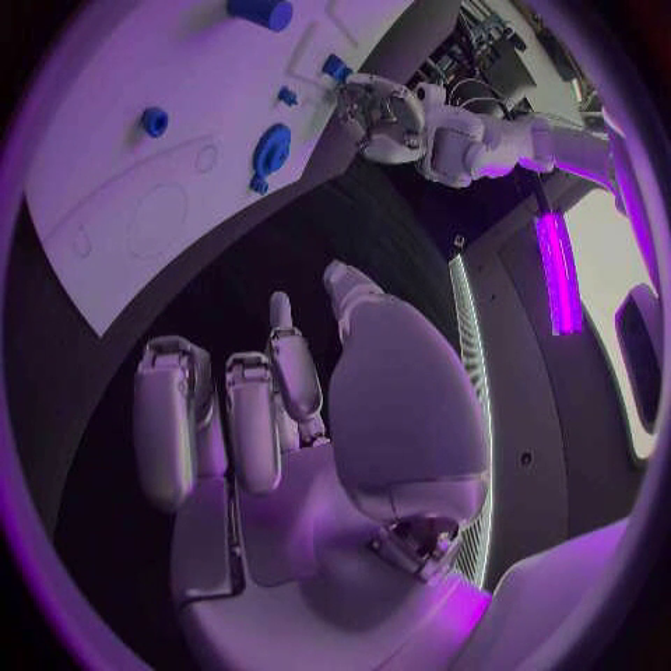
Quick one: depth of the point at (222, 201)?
It's roughly 19.3 cm from the lens.
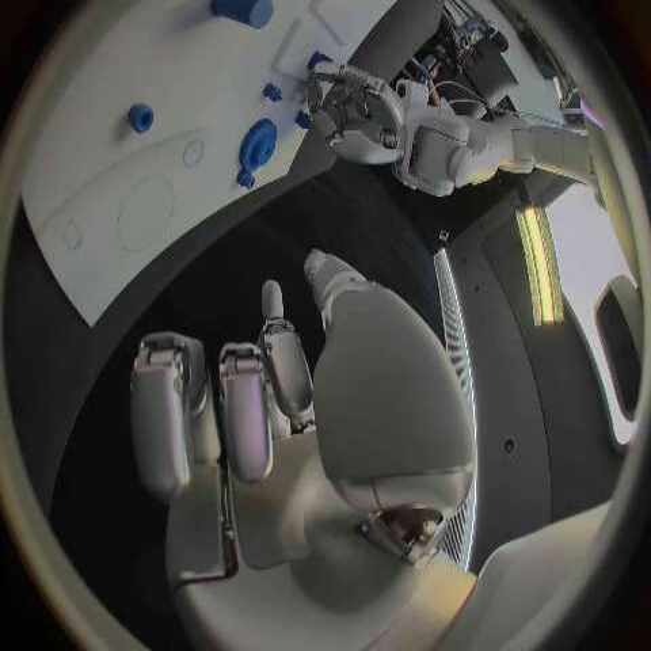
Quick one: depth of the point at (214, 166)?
It's roughly 16.0 cm from the lens.
